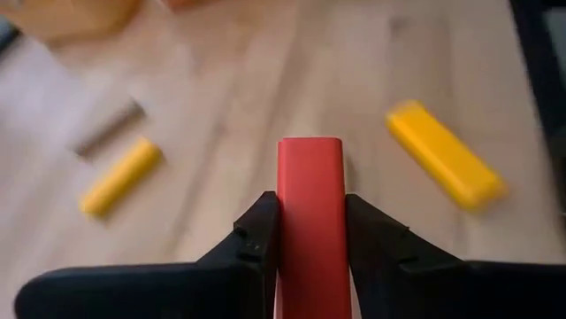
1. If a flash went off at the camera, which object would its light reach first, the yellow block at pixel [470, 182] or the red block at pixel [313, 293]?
The red block.
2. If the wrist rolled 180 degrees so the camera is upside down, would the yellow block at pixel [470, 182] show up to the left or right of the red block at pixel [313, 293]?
Left.
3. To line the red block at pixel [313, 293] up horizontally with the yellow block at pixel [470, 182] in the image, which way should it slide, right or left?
Right.
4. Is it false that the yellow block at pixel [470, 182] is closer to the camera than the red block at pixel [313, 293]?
Yes.
